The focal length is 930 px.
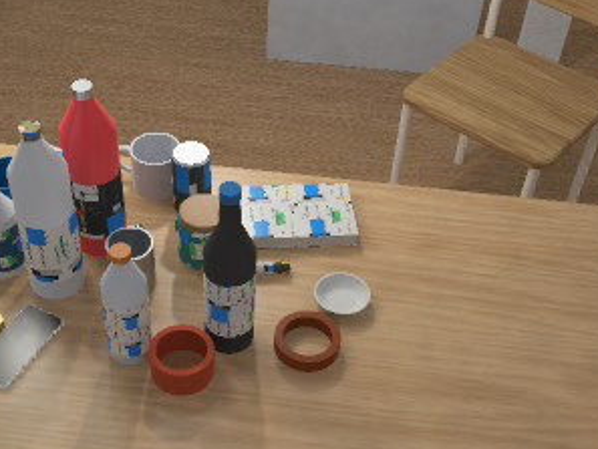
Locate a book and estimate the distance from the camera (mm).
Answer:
(299, 216), 1604 mm

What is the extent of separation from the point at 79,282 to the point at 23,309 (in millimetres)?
98

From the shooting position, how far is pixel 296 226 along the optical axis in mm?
1586

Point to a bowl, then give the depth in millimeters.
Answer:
(341, 292), 1509 millimeters

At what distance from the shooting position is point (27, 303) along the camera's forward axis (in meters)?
1.458

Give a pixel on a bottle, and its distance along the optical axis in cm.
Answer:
(93, 168), 141.4 cm

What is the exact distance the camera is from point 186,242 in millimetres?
1493

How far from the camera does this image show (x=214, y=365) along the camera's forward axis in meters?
1.375

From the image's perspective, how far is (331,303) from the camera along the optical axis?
149.2 cm

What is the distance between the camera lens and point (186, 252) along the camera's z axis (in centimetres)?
151.0

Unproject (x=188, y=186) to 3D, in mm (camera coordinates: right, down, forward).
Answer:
(-187, -64, 1568)

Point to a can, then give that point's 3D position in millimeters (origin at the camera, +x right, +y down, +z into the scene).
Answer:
[190, 172], at (-181, -86, 1546)

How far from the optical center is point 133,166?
1.621m

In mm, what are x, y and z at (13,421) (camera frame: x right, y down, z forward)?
(-408, 281, 1295)

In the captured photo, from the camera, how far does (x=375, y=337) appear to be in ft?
4.762

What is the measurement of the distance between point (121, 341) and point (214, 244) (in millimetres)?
213

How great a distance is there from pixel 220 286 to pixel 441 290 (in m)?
0.409

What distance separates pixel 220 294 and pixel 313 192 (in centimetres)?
39.1
